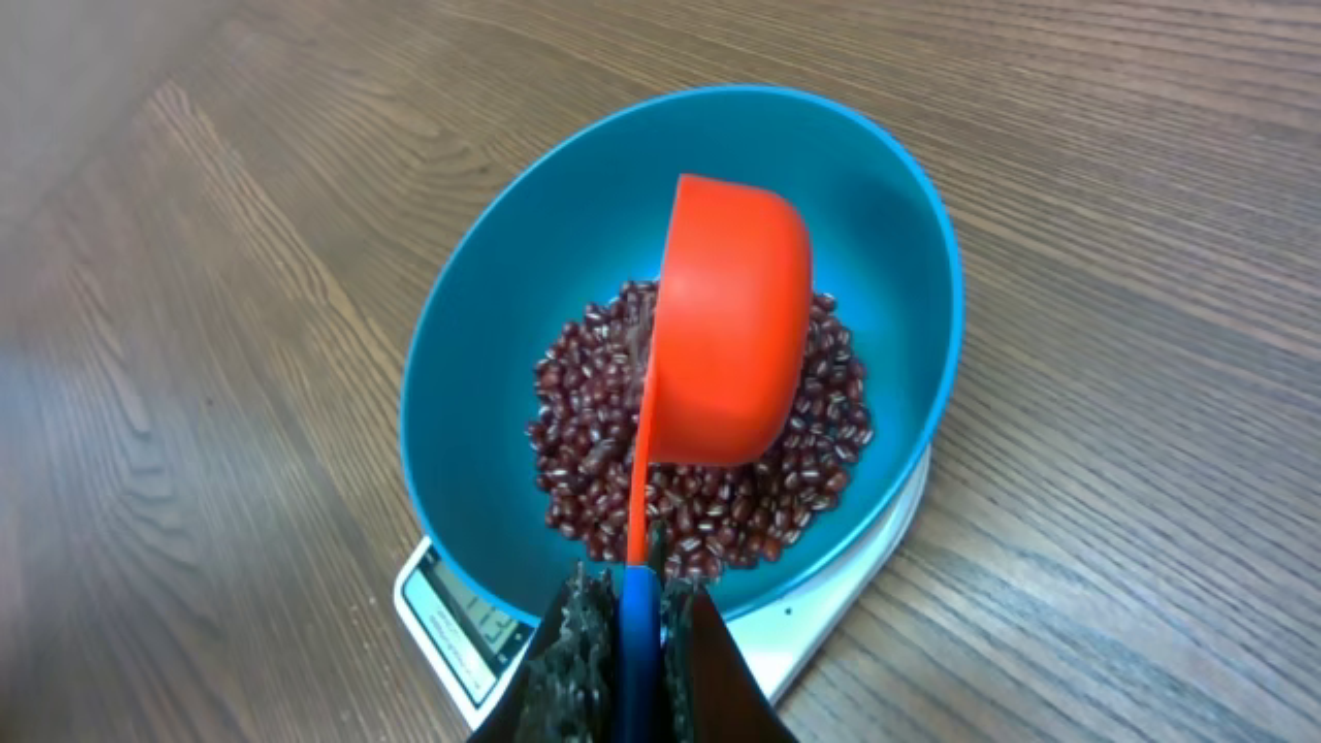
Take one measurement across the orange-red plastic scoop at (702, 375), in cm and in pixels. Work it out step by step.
Real size ~ 3.3 cm
Endpoints: (648, 368), (793, 389)
Size in pixels = sqrt((793 - 648)**2 + (389 - 368)**2) = 147 px
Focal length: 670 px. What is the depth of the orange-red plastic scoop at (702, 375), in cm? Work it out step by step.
Depth = focal length * real size / size in pixels = 670 * 3.3 / 147 = 15.0 cm
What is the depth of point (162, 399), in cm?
46.3
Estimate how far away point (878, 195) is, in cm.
19.1
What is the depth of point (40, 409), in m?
0.527
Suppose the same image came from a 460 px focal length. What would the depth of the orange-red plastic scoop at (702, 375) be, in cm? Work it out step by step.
Depth = focal length * real size / size in pixels = 460 * 3.3 / 147 = 10.3 cm
